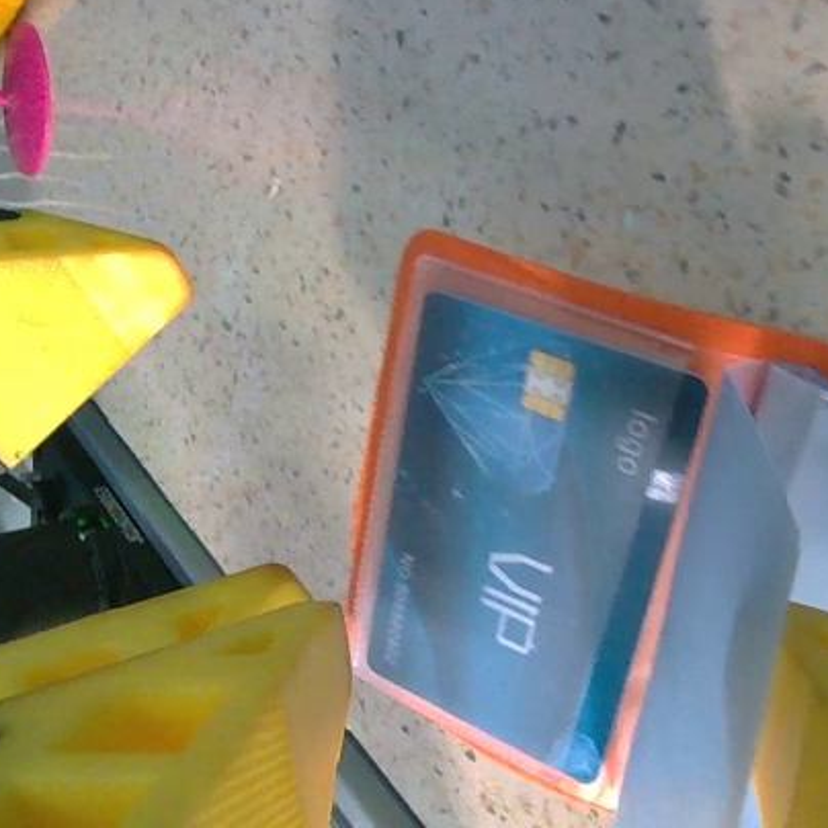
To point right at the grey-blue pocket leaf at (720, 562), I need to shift 2.4 cm right and 0.0 cm up.
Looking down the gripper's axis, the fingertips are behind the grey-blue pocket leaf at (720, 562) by 1.3 cm.
